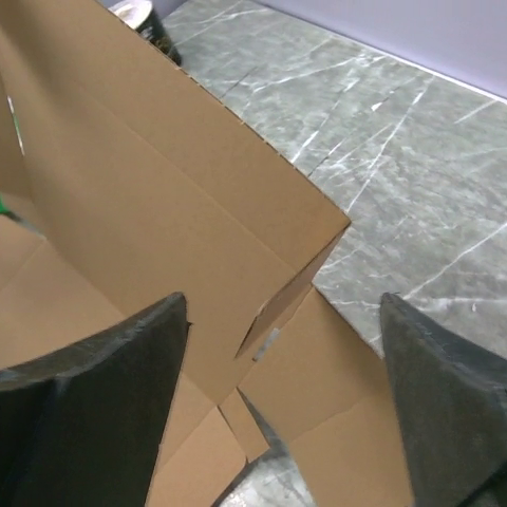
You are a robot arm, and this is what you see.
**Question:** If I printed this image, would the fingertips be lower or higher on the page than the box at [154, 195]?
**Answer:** Lower

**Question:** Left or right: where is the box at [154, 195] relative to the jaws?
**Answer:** Left

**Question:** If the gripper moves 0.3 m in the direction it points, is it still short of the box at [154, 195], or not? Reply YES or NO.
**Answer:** NO

